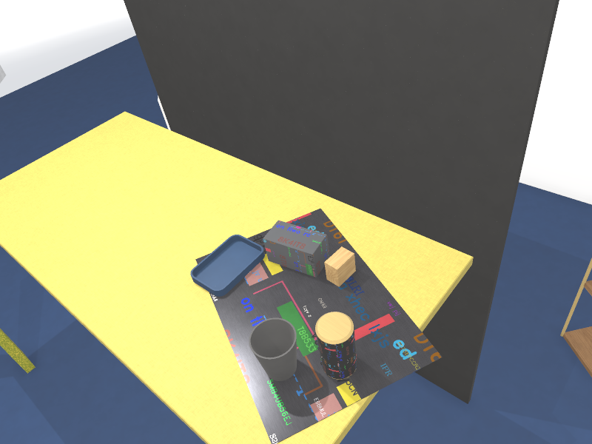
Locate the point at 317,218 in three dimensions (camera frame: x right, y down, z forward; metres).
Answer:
(0.054, -0.008, 1.195)

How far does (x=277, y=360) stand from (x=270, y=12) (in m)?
0.893

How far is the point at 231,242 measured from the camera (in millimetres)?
1168

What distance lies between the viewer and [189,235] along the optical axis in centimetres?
121.8

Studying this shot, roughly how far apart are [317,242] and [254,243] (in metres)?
0.180

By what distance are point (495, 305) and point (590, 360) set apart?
388 mm

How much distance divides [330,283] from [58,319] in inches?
71.44

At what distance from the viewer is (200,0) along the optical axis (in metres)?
1.388

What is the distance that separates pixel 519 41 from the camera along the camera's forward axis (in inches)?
34.04

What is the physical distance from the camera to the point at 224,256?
3.728 ft

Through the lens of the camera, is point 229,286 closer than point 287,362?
No

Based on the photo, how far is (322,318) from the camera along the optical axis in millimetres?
818

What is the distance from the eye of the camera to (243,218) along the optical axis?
4.061 feet

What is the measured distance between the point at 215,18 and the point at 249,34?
0.139 metres

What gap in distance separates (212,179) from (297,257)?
0.477 metres

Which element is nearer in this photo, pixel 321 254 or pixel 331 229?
pixel 321 254

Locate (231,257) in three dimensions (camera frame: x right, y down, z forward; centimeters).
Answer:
(-15.4, 8.4, 113.1)

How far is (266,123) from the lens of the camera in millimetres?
1530

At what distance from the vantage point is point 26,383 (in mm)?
2058

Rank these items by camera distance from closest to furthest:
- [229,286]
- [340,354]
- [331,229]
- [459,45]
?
[340,354] < [459,45] < [229,286] < [331,229]

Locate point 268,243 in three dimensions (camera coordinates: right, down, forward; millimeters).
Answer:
(-63, 49, 1061)

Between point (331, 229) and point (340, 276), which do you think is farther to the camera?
point (331, 229)

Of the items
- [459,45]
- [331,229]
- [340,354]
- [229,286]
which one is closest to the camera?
[340,354]
